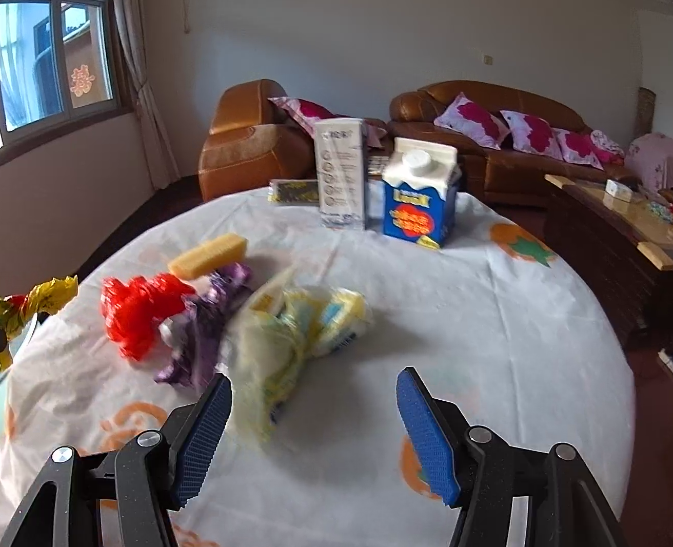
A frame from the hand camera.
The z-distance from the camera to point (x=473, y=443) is 68 mm.
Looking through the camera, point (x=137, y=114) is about 1923 mm away.
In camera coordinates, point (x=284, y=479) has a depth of 144 mm.
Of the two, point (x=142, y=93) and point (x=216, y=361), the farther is point (x=142, y=93).
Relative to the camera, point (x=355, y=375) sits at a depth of 207 mm.
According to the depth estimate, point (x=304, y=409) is 184 mm from the camera.
